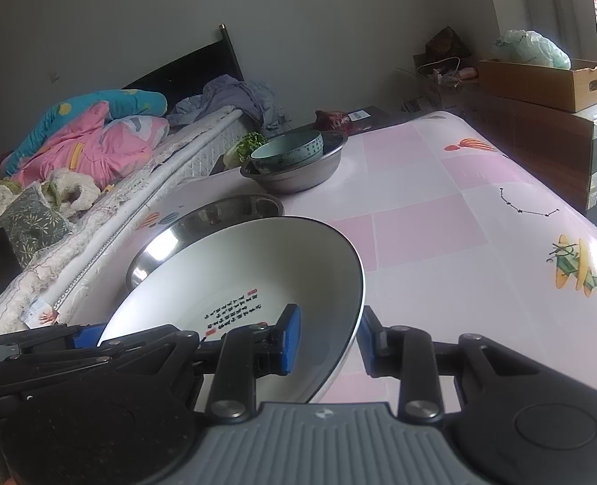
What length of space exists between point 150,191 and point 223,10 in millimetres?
1510

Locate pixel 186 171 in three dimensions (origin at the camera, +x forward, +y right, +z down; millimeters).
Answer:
(1066, -383, -240)

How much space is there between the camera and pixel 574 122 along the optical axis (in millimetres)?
599

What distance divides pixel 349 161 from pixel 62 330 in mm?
455

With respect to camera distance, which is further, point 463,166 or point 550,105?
point 550,105

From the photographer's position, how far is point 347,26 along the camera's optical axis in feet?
5.368

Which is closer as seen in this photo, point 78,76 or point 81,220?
point 81,220

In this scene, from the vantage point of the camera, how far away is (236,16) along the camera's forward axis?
1.647m

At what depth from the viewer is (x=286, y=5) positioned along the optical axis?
5.226 feet

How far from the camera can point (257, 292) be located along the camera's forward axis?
20.2 centimetres

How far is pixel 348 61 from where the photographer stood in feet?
5.784

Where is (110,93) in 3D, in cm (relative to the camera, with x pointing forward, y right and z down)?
(111.6, -80.1, -61.2)

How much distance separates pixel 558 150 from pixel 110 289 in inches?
43.43

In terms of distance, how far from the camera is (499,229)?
26.1 centimetres

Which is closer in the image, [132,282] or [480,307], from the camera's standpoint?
[480,307]

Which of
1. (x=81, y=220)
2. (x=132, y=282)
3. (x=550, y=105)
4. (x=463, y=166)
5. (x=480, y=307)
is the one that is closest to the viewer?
(x=480, y=307)

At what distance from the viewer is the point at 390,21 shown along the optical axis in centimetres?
157.9

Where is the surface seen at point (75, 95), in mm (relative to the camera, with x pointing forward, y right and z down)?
(1949, -1761, -1115)

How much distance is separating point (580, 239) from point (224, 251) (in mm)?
293

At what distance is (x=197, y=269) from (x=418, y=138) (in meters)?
0.433

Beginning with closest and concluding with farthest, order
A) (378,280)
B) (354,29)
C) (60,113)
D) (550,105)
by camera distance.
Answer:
(378,280), (550,105), (60,113), (354,29)

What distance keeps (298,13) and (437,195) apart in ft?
5.997

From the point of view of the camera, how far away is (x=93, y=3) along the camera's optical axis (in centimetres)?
157.0
